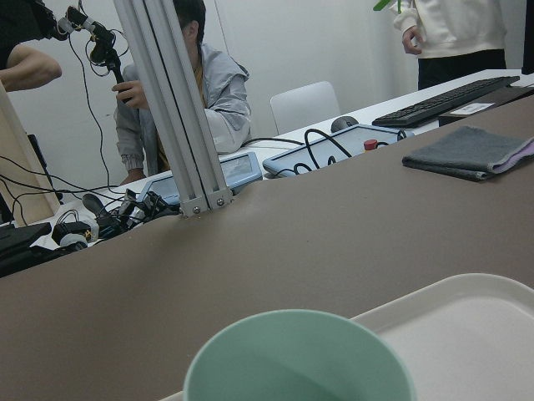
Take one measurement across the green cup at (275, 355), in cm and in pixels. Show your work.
Actual span ≈ 8.3 cm
Edge pixels: (196, 355), (395, 355)
Span in pixels = 395 - 196 = 199 px
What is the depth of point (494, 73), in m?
1.355
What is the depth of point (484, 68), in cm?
151.3
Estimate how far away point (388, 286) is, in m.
0.300
